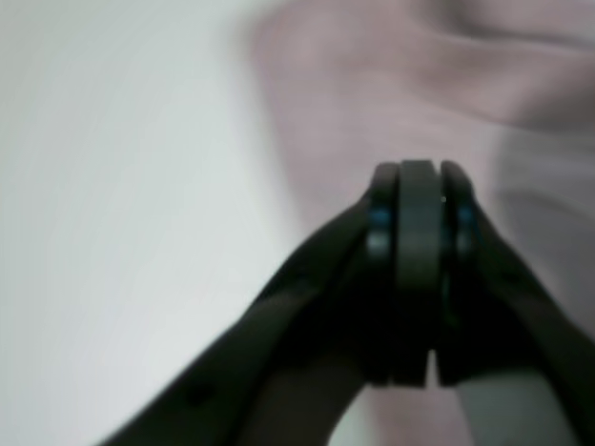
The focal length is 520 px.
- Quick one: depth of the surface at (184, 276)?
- Estimated at 25.2 cm.
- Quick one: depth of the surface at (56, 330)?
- Estimated at 28.1 cm.
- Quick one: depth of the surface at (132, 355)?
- Estimated at 26.4 cm.
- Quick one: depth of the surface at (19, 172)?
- Estimated at 29.4 cm.
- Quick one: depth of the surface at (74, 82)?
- Estimated at 28.0 cm.
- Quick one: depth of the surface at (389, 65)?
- Estimated at 20.9 cm.
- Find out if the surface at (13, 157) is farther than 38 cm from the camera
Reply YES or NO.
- NO.
